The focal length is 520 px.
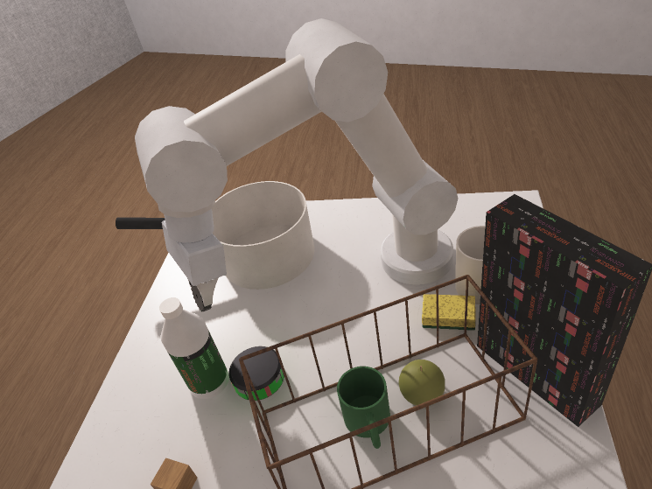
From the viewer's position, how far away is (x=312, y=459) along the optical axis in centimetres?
60.2

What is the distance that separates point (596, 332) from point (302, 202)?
60.1 centimetres

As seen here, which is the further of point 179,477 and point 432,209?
point 432,209

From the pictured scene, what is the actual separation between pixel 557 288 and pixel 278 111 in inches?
16.02

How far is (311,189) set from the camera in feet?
8.29

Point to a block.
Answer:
[174, 480]

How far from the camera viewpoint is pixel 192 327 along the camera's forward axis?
2.469ft

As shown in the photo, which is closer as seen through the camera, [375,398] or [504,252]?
[504,252]

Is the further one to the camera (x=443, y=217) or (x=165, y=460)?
(x=443, y=217)

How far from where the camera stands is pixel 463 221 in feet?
3.48

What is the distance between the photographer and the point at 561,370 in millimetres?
677

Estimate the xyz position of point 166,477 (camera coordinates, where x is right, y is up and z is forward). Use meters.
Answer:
(-0.216, -0.315, 0.704)

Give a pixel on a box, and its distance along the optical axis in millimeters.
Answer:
(557,303), 620 millimeters

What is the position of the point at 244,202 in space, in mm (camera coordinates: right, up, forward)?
(-171, 88, 1093)

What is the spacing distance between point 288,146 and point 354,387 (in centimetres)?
224.5

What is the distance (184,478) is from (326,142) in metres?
2.32

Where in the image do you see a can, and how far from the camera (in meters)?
(259, 373), 0.813 meters

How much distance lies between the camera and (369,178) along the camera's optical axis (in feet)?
8.27

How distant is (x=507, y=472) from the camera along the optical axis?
67.7cm

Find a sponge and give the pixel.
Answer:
(448, 311)

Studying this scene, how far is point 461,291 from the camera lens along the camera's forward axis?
90.1 cm
